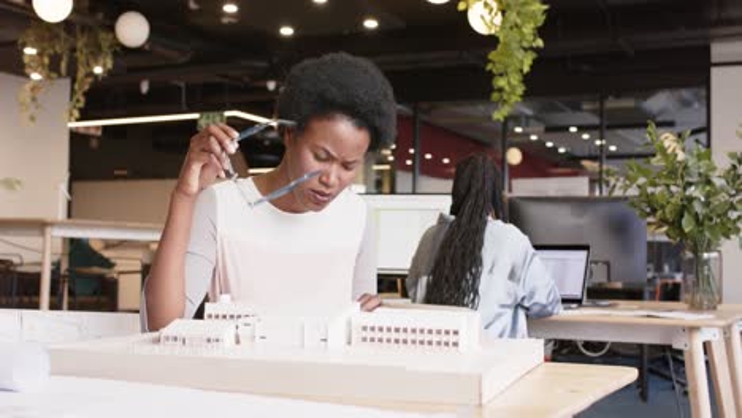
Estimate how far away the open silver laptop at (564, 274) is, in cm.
392.6
